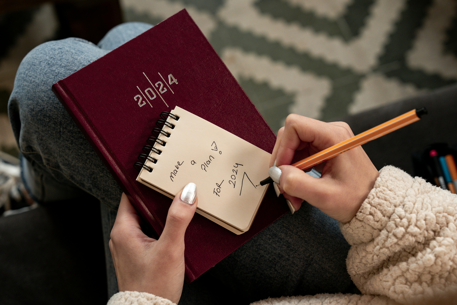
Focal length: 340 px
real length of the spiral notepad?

11.5 cm.

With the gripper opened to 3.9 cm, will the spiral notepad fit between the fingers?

No.

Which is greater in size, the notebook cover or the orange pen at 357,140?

The notebook cover.

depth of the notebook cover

31.0 cm.

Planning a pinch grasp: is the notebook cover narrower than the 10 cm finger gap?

No.

